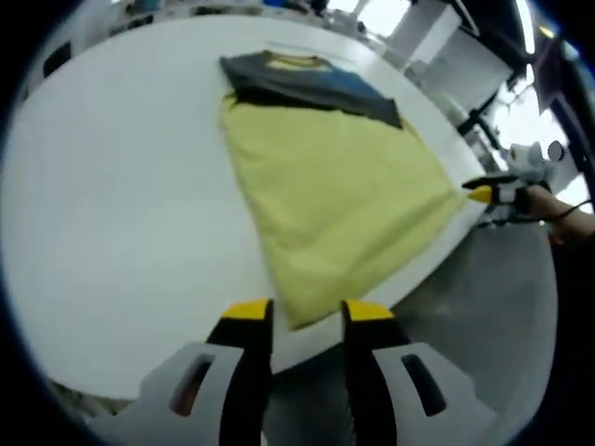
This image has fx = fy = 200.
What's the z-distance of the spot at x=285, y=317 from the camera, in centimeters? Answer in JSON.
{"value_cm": 12.1}
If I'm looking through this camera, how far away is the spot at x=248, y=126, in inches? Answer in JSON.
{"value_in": 6.9}
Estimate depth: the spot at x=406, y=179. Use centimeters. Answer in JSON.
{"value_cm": 23.1}
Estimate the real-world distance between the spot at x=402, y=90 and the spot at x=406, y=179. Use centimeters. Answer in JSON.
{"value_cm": 49.3}
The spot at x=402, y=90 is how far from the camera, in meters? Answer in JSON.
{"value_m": 0.495}
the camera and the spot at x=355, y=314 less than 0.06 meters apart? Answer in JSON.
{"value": false}
